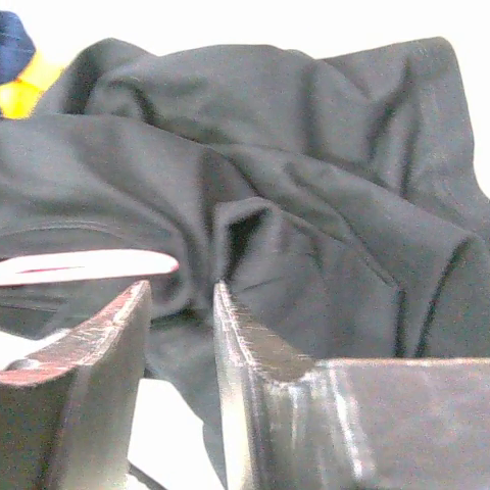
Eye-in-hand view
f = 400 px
> What is the depth value of the t-shirt @ (320, 204) (cm)? A rough figure will do. Don't use digits.
twenty-three centimetres
> Compute the lateral displacement of the t-shirt @ (320, 204) from the center of the fingertips. [cm] A rough figure will do. Don't use digits.
eight centimetres to the right
